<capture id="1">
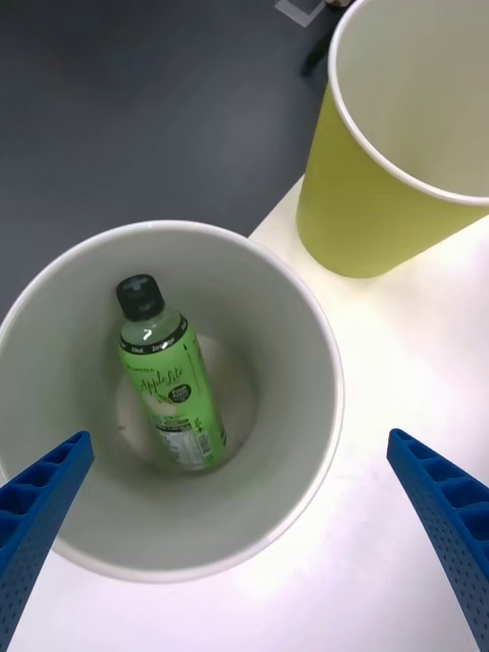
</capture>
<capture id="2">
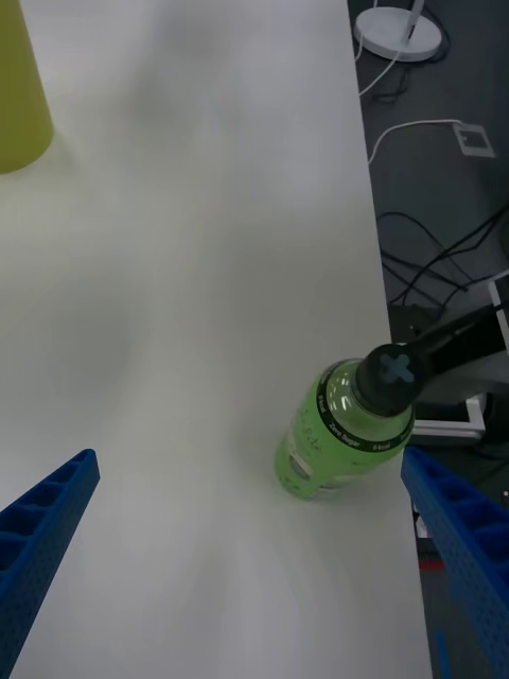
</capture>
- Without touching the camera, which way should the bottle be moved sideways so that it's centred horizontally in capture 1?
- right
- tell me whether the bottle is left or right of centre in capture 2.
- right
